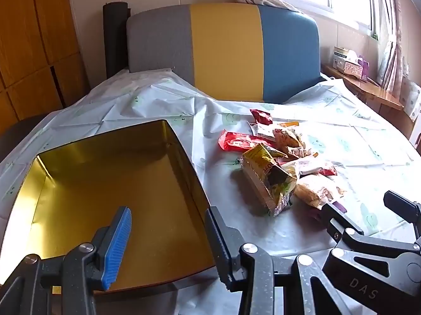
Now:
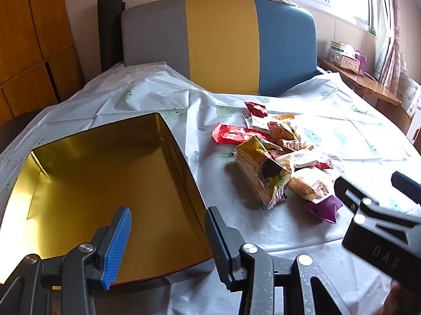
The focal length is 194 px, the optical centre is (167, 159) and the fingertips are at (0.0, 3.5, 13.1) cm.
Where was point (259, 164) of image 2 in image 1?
[265, 172]
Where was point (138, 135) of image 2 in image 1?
[144, 141]
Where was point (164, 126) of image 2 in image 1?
[170, 133]
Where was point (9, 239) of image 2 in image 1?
[13, 243]
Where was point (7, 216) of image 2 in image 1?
[12, 220]
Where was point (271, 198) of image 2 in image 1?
[277, 204]
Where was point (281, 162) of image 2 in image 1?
[286, 169]
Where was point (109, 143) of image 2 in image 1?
[115, 149]
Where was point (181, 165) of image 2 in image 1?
[188, 173]
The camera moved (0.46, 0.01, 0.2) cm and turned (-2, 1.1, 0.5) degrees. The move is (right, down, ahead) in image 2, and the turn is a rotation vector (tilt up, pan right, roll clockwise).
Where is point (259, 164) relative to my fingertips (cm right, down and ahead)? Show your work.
In image 1: (265, 172)
Lens distortion: too large to triangulate
Estimated depth ≈ 23.4 cm
Right of the camera ≈ 12.0 cm
Down from the camera ≈ 0.7 cm
From the fingertips = (right, down, depth) − fingertips = (12.0, 0.7, 23.4) − (0.0, 3.5, 13.1) = (12.0, -2.8, 10.3) cm
Between the fingers? no
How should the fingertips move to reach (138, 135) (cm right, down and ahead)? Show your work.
In image 1: (144, 141)
Lens distortion: small
Without the rotation = (144, 141) rotated by (2, -1.1, -0.5) degrees = (140, 134)
Disparity in x = 140 − 138 = 2 px, too small to triangulate
Estimated depth ≈ 36.7 cm
Right of the camera = (x − centre x) × depth / focal length = (138 − 167) × 36.7 / 194 = -5.5 cm
Down from the camera = (y − centre y) × depth / focal length = (135 − 159) × 36.7 / 194 = -4.5 cm
From the fingertips = (right, down, depth) − fingertips = (-5.5, -4.5, 36.7) − (0.0, 3.5, 13.1) = (-5.5, -8.0, 23.6) cm
Between the fingers? no
